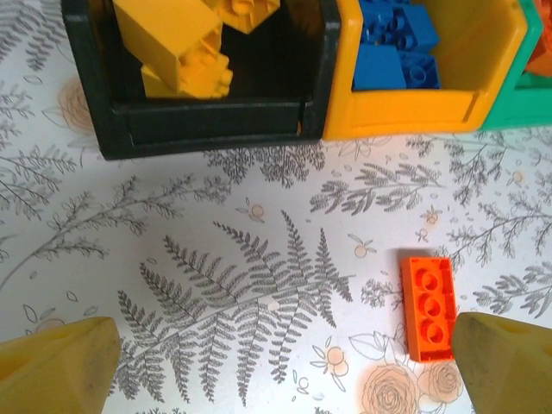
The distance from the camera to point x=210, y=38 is 172 millimeters.
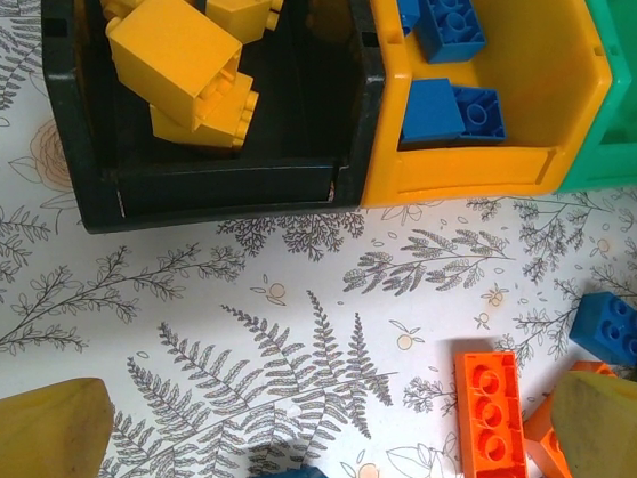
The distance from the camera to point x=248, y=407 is 208 millimeters.
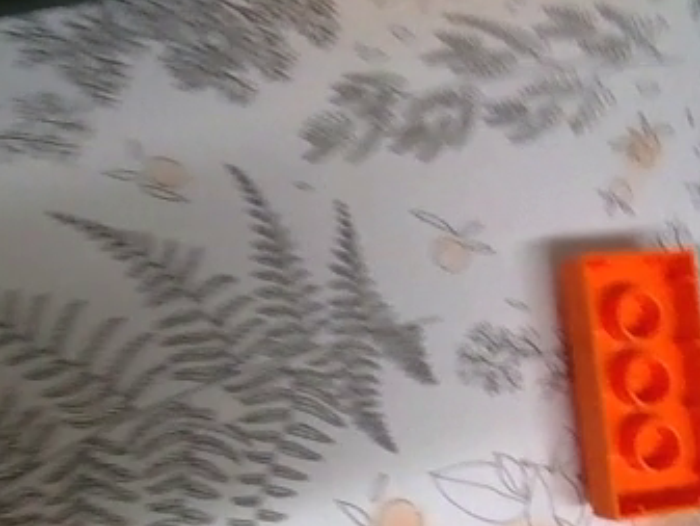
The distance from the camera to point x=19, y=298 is 176 millimeters.
